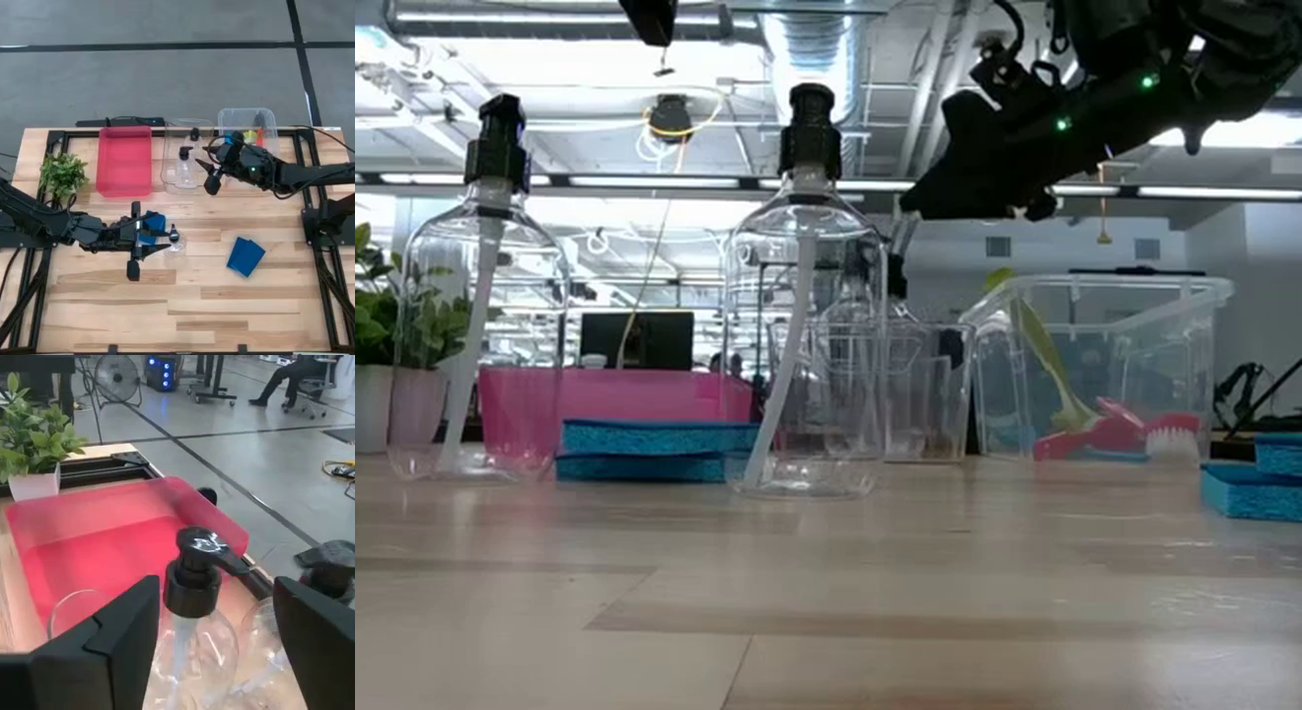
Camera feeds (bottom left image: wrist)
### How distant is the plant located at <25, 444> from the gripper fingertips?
0.415 m.

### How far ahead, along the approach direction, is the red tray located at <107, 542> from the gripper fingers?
0.335 m.

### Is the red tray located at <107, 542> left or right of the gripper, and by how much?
Left: 0.125 m.

